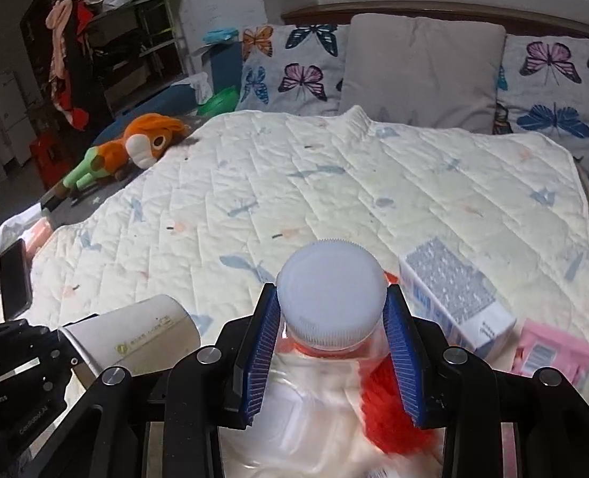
**Question:** What's the depth of the spot at (186, 63) in this frame in centimetres? A rough figure will do.
**Answer:** About 178 centimetres.

**Question:** At which pixel can you see a ribbed white cap, and how far away, in centimetres?
**Answer:** (331, 298), 11 centimetres

